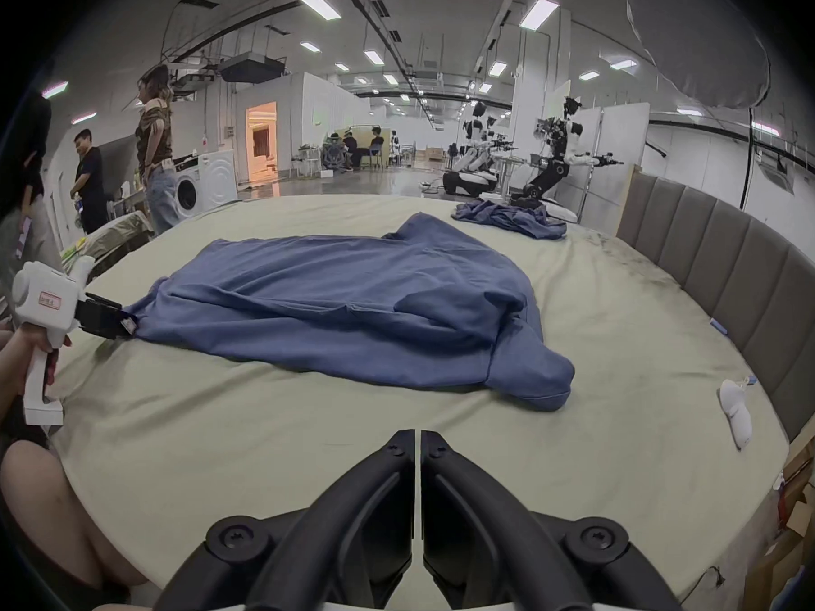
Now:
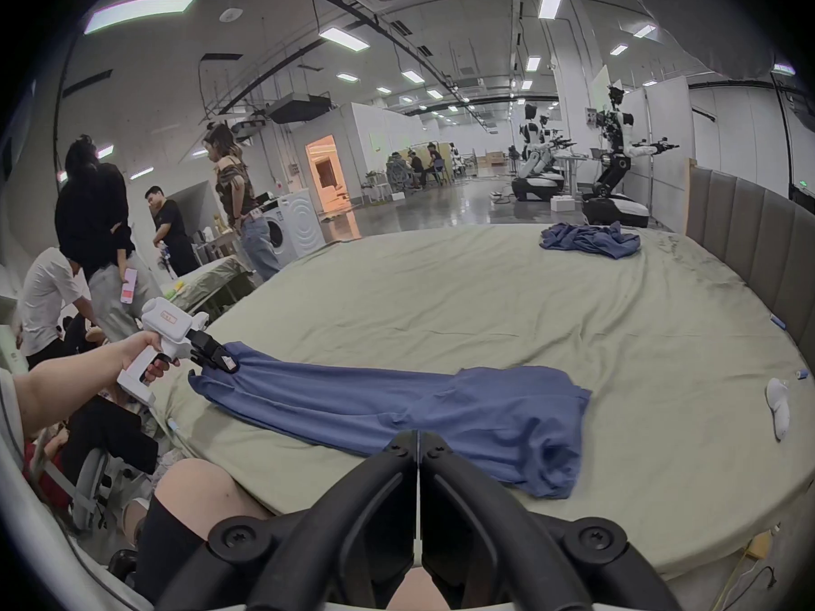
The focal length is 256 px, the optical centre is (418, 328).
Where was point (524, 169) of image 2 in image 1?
[459, 164]
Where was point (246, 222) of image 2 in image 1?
[155, 172]
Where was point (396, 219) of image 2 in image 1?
[318, 196]
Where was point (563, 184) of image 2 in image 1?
[495, 185]
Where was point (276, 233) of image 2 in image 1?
[190, 193]
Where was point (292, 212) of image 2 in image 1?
[211, 173]
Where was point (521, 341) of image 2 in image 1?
hidden
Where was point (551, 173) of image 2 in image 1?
[485, 173]
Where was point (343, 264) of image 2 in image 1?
[234, 220]
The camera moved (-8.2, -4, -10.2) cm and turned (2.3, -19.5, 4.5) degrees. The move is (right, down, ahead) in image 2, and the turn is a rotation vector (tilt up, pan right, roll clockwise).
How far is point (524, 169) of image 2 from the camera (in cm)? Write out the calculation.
In image 1: (459, 164)
Lens distortion: too large to triangulate
Depth ≈ 332.7 cm
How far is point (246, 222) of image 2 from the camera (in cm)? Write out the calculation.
In image 1: (155, 172)
Lens distortion: too large to triangulate
Depth ≈ 123.0 cm
